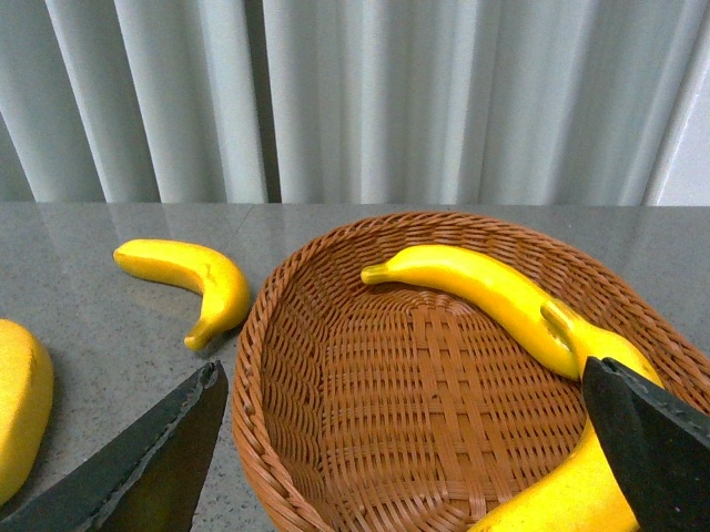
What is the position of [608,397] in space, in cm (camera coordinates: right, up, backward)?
(5.2, -2.6, -9.1)

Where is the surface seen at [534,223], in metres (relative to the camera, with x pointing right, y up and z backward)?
(0.227, 0.061, -0.560)

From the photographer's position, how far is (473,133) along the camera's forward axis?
597 millimetres

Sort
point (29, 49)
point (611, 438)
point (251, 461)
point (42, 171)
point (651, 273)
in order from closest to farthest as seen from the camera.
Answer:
point (611, 438), point (251, 461), point (651, 273), point (29, 49), point (42, 171)

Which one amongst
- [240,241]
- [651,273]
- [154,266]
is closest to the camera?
[154,266]

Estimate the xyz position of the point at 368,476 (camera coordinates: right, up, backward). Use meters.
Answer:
(0.007, -0.111, -0.238)

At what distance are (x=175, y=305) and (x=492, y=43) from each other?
1.571 feet

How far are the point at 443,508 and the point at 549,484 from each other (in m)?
0.058

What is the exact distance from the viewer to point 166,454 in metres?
0.073

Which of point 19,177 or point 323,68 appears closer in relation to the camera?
point 323,68

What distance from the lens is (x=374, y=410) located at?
27.8 cm

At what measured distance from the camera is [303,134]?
596 mm

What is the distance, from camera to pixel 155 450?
0.070 meters

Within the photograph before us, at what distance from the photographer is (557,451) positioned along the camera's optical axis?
0.251m

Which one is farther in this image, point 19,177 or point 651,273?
point 19,177

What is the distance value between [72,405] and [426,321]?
261 millimetres

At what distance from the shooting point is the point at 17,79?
0.564 m

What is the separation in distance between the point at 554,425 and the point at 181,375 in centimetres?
25.5

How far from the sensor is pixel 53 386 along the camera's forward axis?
0.313m

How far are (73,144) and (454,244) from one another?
1.836 feet

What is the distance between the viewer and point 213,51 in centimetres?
54.6

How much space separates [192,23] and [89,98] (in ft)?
0.540

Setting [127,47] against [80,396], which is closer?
[80,396]
